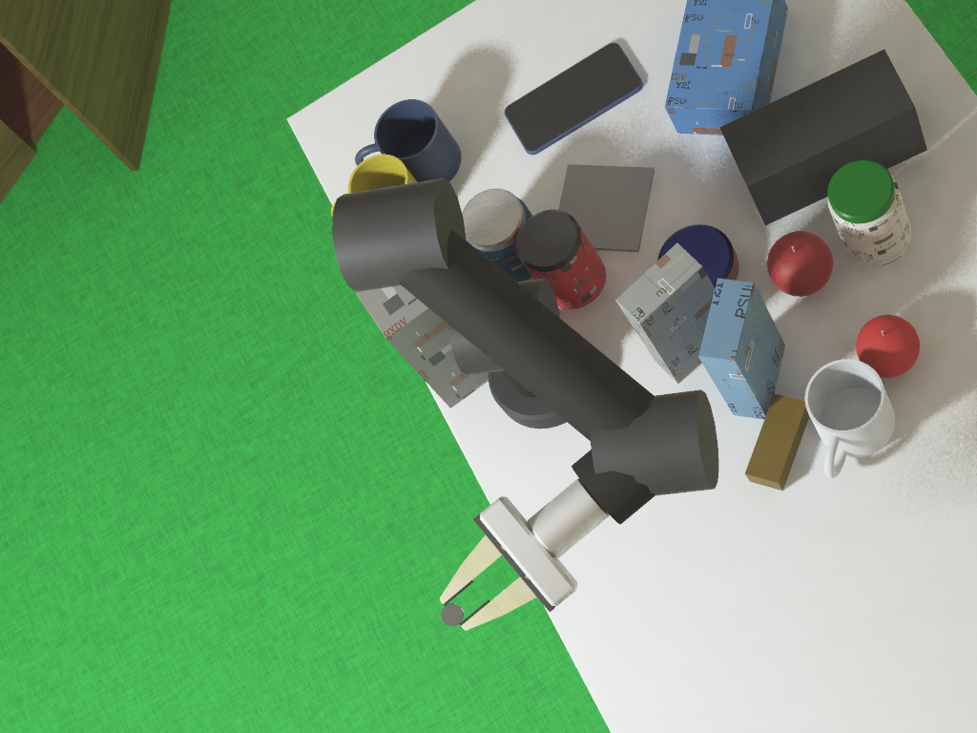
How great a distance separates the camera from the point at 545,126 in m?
2.469

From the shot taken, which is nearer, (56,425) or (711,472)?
(711,472)

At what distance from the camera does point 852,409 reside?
87.57 inches

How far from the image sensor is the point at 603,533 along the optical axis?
2.265 m

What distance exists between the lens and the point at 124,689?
3.284m

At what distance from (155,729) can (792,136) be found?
1.514m

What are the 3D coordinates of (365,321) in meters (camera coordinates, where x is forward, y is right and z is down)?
(3.395, -0.196, -0.072)

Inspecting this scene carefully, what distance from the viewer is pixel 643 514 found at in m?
2.258

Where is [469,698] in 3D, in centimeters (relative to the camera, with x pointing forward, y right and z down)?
(310.0, -2.7, 48.4)

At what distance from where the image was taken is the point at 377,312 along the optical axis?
7.264 ft

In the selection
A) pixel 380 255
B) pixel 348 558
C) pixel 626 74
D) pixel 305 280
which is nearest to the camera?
pixel 380 255

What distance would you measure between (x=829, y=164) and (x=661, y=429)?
1.731 feet

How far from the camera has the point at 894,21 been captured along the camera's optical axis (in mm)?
2385

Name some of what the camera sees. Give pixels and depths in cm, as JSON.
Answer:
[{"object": "jar", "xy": [497, 229], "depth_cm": 233.0}]

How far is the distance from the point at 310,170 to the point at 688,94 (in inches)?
50.74

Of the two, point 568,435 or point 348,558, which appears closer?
point 568,435

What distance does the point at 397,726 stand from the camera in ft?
10.233

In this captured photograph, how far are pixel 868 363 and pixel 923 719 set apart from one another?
1.206 ft
